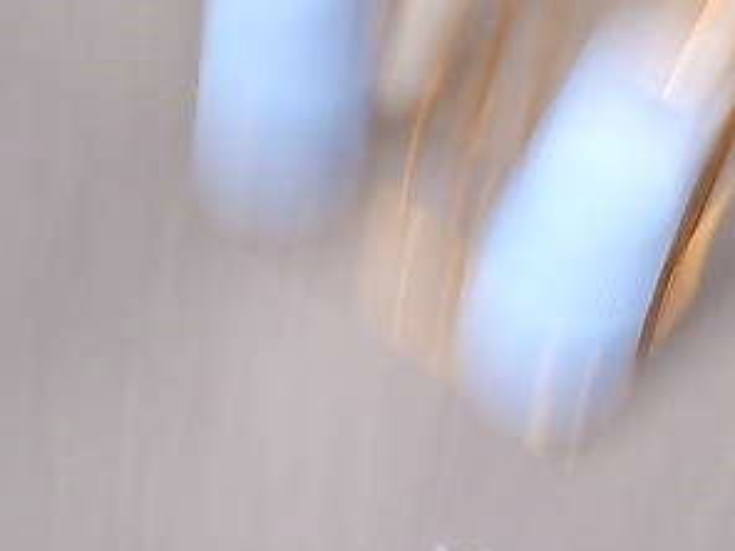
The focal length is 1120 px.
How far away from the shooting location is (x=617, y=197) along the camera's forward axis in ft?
1.375

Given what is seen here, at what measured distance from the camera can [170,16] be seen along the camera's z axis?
69.6 centimetres

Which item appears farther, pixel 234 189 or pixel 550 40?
pixel 550 40

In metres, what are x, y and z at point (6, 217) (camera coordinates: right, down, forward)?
(-0.187, -0.029, 0.608)

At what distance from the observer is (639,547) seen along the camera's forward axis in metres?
0.495

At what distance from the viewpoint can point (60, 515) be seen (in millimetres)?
509

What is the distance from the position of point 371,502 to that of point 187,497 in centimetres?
8.4

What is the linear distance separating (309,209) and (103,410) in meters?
0.155

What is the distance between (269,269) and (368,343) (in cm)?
6.9

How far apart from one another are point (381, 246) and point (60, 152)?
0.184 meters

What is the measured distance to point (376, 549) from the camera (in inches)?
19.62

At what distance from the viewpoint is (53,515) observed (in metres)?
0.509

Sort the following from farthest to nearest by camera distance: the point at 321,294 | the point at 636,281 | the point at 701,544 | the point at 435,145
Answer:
1. the point at 435,145
2. the point at 321,294
3. the point at 701,544
4. the point at 636,281

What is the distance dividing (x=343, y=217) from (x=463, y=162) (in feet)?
0.252

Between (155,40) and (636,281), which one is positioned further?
(155,40)

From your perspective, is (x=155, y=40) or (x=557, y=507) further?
(x=155, y=40)

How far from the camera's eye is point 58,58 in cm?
67.5

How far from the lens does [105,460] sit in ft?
1.723

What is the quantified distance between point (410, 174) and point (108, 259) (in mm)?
168

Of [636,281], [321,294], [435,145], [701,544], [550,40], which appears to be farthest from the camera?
[550,40]

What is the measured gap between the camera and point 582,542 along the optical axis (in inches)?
19.59

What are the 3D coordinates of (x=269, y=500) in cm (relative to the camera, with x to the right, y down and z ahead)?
(-4.5, 10.4, 51.3)

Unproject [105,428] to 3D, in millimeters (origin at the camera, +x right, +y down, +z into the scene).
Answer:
(-123, 72, 535)
